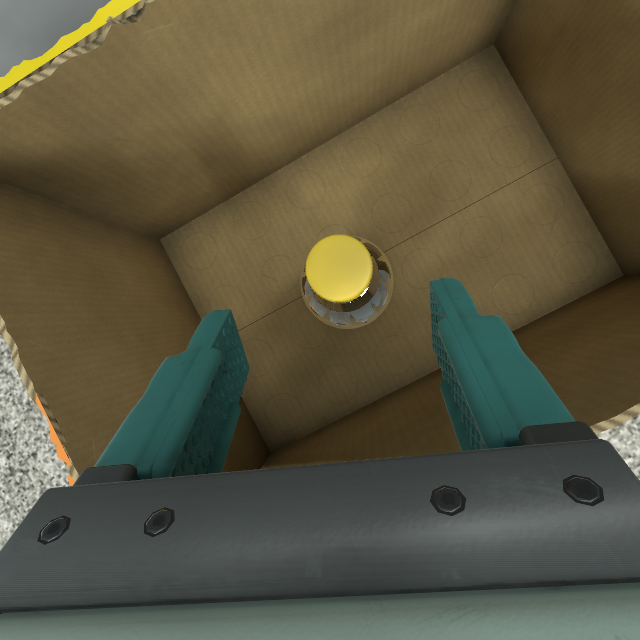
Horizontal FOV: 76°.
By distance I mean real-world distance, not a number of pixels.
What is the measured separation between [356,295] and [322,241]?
30mm

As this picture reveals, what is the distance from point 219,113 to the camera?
291 millimetres

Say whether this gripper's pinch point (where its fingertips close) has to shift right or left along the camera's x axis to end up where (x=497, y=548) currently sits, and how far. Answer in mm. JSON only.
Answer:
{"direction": "right", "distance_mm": 17}

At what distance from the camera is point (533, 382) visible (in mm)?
88

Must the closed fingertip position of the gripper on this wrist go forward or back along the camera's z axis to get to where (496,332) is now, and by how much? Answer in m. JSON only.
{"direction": "back", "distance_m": 0.047}

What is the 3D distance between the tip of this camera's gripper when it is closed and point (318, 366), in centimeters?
27.0

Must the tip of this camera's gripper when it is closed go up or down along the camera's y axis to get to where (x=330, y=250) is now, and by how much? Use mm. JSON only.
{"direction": "up", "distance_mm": 35}

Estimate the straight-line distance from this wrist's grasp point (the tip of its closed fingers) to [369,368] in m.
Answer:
0.268

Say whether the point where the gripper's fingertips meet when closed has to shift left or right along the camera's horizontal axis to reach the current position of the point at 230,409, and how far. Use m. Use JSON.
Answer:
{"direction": "left", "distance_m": 0.035}

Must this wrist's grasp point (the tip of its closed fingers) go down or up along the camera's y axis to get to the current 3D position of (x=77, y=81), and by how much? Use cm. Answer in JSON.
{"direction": "up", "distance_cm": 12.5}

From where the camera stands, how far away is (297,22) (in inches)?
9.76

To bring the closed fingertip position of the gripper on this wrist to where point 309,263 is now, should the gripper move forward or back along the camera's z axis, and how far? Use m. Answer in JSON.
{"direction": "forward", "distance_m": 0.036}

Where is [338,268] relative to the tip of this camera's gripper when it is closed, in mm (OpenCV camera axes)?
(4, -27, 34)

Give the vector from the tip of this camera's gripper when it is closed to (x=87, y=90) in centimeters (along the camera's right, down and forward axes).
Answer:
(-12.9, -12.5, 6.3)

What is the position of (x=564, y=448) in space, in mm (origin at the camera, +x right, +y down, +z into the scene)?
(37, 19, 61)

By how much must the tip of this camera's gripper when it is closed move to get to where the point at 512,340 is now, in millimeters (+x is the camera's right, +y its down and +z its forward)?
(44, 2, -51)

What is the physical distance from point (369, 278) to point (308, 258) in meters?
0.030

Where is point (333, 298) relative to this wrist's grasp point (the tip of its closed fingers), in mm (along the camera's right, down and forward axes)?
(1, -13, 35)

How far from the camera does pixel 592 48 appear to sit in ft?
0.968

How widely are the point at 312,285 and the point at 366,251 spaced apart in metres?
0.029
